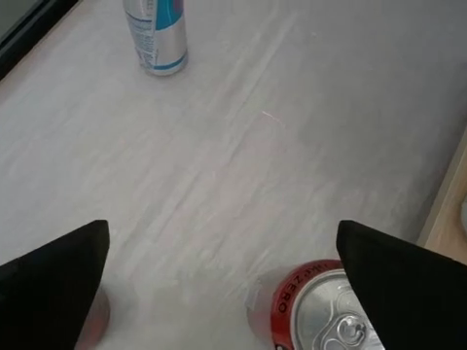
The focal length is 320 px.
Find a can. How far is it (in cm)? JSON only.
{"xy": [155, 16], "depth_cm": 25.6}
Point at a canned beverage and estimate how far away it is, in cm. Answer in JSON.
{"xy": [306, 315], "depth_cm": 14.5}
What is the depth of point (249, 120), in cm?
31.3
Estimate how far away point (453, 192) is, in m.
0.235
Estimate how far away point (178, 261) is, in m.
0.272
